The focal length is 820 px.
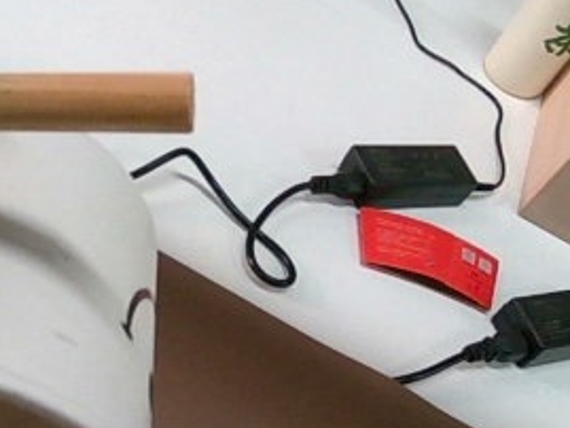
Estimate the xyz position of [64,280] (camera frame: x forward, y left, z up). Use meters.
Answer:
(0.151, 0.042, -0.013)

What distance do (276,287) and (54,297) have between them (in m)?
0.436

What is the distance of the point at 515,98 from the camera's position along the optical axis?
88.1cm

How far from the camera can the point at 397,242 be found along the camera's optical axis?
64.6cm

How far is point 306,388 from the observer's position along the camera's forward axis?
52.2cm

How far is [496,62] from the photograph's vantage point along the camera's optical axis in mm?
884

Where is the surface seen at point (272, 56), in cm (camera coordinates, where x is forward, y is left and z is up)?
(76.4, 1.4, 14.3)

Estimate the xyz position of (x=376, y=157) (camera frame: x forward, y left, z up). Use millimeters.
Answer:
(673, -70, 44)

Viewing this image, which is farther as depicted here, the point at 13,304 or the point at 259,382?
the point at 259,382

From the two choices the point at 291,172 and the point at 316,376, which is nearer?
the point at 316,376

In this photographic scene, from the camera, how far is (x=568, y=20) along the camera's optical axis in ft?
2.699

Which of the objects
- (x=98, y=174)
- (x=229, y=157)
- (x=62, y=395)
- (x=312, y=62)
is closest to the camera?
(x=62, y=395)

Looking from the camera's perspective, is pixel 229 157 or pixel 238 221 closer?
pixel 238 221

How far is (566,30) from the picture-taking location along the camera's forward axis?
82.9 centimetres

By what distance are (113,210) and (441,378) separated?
17.69 inches

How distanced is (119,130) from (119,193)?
5.8 cm

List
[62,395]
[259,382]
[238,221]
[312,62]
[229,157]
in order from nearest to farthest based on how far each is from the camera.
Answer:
[62,395], [259,382], [238,221], [229,157], [312,62]

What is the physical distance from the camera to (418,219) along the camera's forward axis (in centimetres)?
69.2

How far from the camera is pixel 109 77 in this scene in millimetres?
129

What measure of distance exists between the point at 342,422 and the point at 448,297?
168 mm

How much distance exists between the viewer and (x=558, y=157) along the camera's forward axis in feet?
2.404

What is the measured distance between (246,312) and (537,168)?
35.7 cm

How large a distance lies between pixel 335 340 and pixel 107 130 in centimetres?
45.7
